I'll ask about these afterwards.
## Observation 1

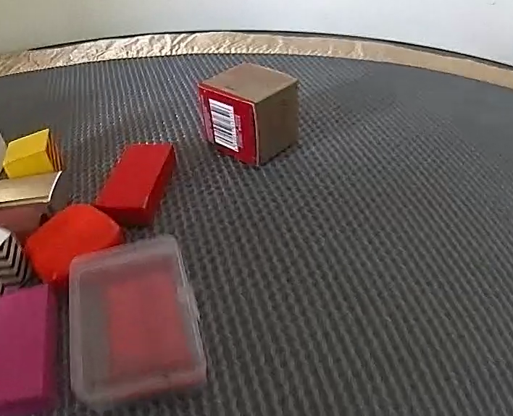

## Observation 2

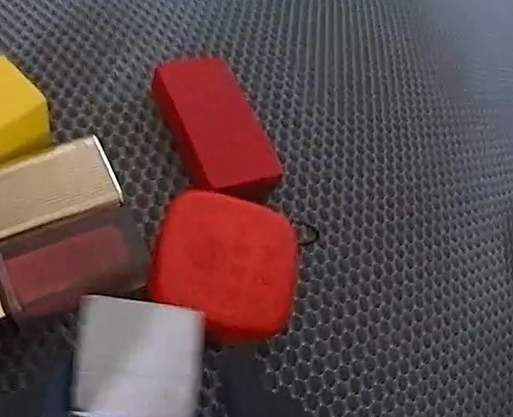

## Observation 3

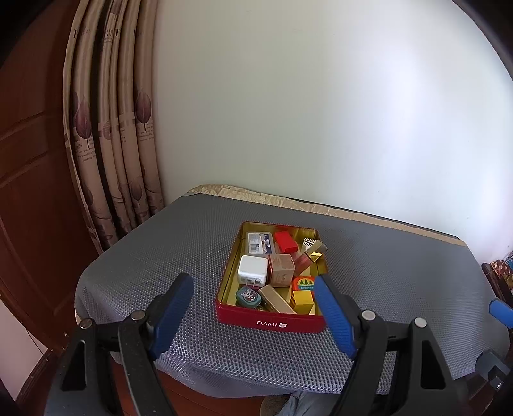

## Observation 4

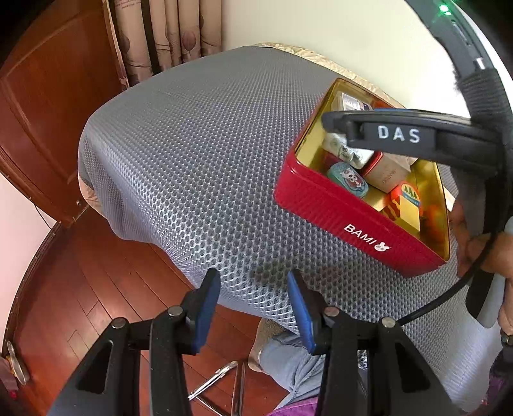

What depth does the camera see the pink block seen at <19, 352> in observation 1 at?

It's roughly 0.158 metres from the lens.

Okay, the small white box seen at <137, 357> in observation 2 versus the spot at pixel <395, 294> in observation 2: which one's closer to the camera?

Closer: the small white box seen at <137, 357> in observation 2

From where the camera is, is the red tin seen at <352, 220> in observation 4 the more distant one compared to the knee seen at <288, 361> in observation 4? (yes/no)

no

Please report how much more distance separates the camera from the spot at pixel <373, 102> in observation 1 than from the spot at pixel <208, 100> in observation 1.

The spot at pixel <373, 102> in observation 1 is farther by 0.072 metres.

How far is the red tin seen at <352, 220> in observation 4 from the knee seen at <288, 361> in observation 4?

Close to 0.291 metres.

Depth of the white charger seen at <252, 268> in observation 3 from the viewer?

It's roughly 0.328 metres from the lens.

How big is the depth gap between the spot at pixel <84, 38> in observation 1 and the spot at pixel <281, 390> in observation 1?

Estimated 0.368 metres.

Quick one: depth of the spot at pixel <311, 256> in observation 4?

I'd estimate 0.152 metres.

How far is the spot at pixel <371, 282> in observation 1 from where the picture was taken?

0.203 metres, roughly.

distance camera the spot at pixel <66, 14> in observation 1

I'd estimate 0.511 metres.

